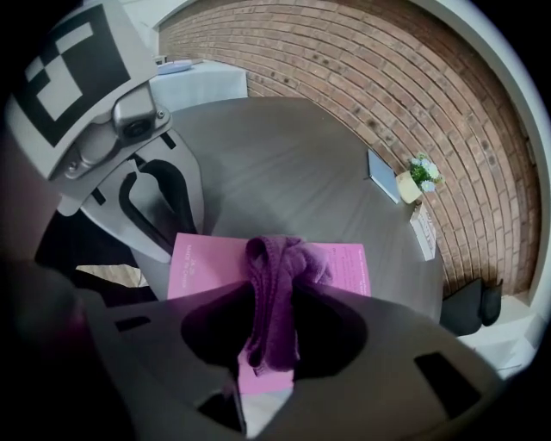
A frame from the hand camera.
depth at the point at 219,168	7.6 inches
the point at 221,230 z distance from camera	6.1 inches
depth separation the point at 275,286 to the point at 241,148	5.3 inches
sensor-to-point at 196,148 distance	7.7 inches
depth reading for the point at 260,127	10.7 inches
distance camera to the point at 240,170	8.0 inches
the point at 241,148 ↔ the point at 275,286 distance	9.3 inches
